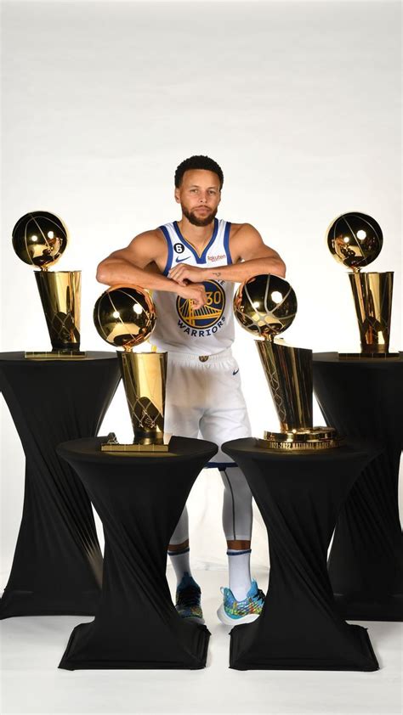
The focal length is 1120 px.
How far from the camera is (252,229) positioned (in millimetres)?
3816

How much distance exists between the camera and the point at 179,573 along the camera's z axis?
3.82m

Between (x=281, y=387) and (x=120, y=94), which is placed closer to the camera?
(x=281, y=387)

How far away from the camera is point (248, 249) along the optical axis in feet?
12.4

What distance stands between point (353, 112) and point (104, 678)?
3.18 metres

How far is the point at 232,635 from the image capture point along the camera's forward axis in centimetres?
347

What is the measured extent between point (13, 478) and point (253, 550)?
4.24 feet

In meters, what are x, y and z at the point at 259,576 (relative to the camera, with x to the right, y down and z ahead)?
(0.22, 0.84, 4.27)

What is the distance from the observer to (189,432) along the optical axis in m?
3.78

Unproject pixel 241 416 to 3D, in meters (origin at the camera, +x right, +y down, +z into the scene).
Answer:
(0.14, 0.20, 3.81)

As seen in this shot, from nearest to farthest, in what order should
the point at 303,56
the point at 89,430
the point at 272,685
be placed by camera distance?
the point at 272,685 < the point at 89,430 < the point at 303,56

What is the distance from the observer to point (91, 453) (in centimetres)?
317

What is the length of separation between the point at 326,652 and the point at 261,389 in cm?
224

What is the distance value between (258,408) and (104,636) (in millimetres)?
2212

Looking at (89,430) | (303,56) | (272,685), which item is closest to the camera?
(272,685)

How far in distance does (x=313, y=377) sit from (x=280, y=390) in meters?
0.41

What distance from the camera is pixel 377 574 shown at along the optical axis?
3803 mm

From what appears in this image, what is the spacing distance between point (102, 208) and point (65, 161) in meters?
0.29

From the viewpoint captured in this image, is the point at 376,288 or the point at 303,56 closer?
the point at 376,288

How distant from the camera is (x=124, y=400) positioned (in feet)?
17.8

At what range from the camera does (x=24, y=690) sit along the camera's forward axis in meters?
3.12

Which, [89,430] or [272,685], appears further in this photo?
[89,430]

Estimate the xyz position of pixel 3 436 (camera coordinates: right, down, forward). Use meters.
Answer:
(-0.95, 0.38, 5.36)
